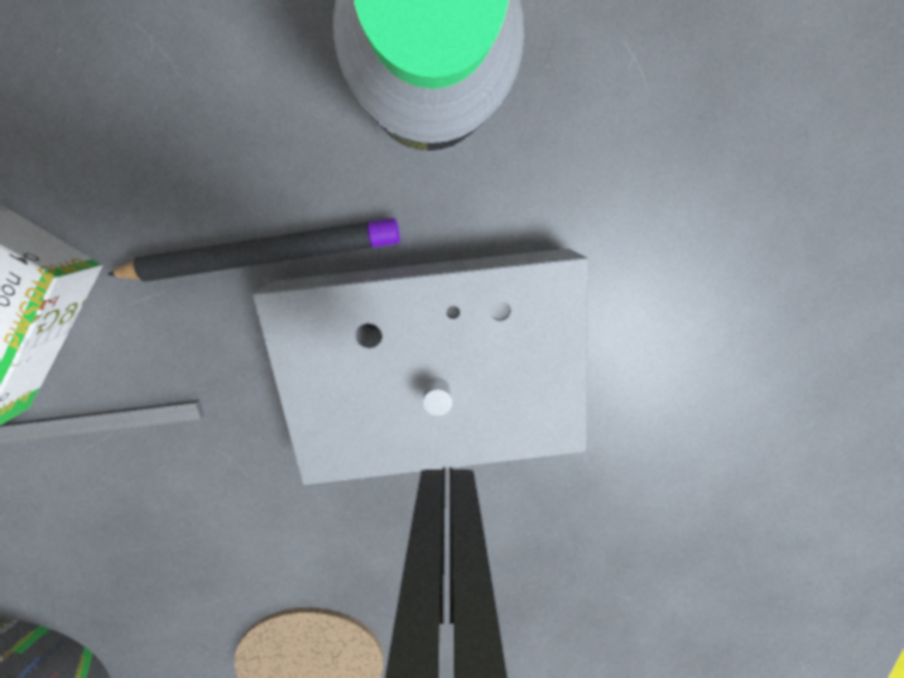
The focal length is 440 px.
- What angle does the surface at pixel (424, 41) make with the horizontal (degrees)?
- Approx. 0 degrees
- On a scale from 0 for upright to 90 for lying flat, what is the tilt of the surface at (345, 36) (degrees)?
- Approx. 29 degrees
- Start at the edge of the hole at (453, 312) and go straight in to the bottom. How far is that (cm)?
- Approx. 0.5 cm
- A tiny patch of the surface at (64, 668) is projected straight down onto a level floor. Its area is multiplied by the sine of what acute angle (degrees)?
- Approx. 15 degrees
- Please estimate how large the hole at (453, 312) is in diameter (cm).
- Approx. 0.6 cm
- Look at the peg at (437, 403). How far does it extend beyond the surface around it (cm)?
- Approx. 1.2 cm
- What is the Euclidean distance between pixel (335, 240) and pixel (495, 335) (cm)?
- Approx. 7.9 cm
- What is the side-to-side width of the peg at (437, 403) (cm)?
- Approx. 1.2 cm
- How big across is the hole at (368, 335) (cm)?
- Approx. 1.2 cm
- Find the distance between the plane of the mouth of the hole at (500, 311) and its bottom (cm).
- Approx. 0.3 cm
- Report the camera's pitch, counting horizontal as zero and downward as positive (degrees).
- Approx. 70 degrees
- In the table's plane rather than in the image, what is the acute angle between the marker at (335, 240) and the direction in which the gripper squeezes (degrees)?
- Approx. 9 degrees
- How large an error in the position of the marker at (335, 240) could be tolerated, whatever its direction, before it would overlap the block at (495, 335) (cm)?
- Approx. 0.9 cm
